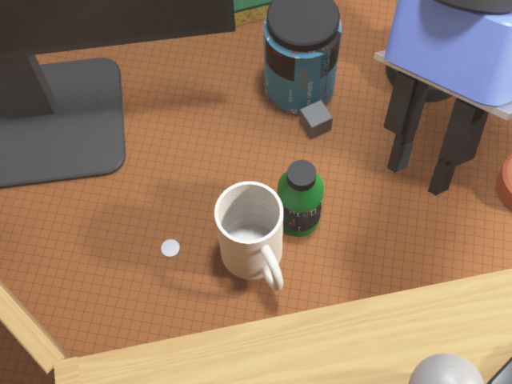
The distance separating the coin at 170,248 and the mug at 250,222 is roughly 9.5 cm.
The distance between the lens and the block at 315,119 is 88.7 cm.
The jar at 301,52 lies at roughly 81.7 cm from the camera.
